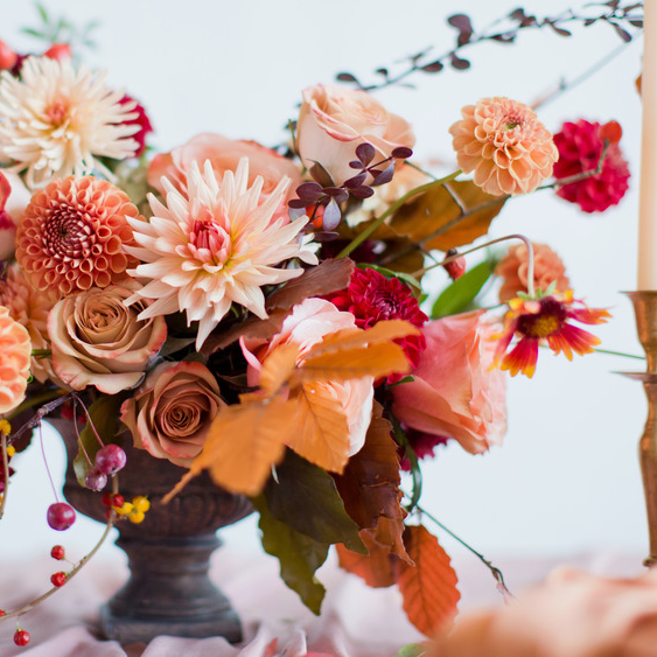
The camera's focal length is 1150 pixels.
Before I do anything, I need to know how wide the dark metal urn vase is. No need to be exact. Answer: 12cm
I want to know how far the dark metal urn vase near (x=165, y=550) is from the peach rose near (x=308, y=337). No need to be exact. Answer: 18cm
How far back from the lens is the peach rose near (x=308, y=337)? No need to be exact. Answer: 56cm
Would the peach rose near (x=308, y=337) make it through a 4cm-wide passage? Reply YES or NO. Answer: NO
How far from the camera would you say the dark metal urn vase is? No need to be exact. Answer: 67cm
